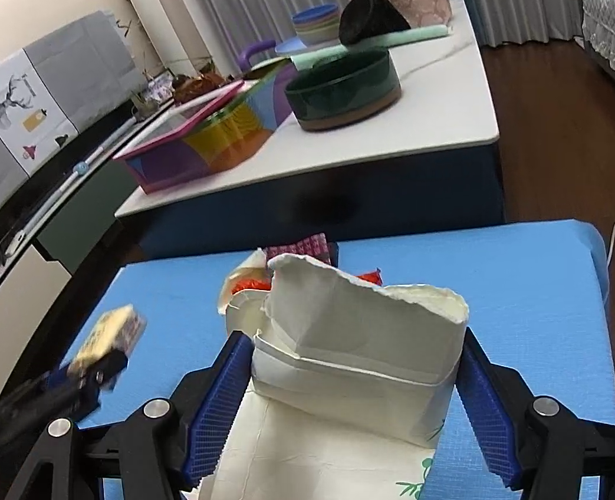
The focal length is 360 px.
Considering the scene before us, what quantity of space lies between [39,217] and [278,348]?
4.893 ft

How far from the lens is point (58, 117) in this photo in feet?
4.049

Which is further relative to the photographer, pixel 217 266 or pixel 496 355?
pixel 217 266

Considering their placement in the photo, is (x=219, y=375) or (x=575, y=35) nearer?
(x=219, y=375)

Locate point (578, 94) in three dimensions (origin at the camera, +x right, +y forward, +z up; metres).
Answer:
(0.994, 0.982, 0.592)

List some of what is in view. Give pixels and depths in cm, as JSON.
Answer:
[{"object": "white paper bag", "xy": [350, 380], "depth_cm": 10.7}]

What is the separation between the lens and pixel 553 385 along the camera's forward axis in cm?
19.9

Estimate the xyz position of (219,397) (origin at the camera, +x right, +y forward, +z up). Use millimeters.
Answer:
(-24, 88, -39)

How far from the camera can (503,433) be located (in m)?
0.065

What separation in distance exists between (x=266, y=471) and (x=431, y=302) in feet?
0.281

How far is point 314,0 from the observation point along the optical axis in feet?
5.835

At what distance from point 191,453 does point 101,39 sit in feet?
6.505

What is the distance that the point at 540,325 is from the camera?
0.235m

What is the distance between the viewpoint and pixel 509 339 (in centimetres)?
24.2

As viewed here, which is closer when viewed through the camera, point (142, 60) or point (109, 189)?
point (109, 189)

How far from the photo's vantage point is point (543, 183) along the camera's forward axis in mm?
766

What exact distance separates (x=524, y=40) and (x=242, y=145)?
1.974 meters

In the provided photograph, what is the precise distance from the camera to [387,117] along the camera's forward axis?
0.383 m
